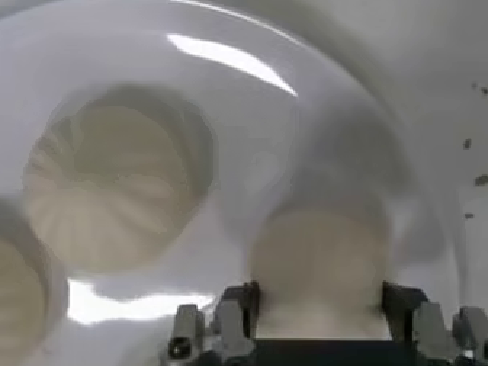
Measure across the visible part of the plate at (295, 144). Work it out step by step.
Real size: about 18.4 cm
Edges: (17, 13), (148, 359)
Size in the image = sqrt((148 - 17)^2 + (359 - 13)^2) = 370 px
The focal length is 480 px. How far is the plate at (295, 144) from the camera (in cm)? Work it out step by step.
Distance from the camera = focal length * real size / size in the image = 480 * 18.4 / 370 = 23.9 cm
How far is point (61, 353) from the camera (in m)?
0.245
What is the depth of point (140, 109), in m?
0.246
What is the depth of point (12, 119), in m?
0.238
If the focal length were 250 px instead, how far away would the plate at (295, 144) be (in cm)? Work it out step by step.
Distance from the camera = focal length * real size / size in the image = 250 * 18.4 / 370 = 12.4 cm
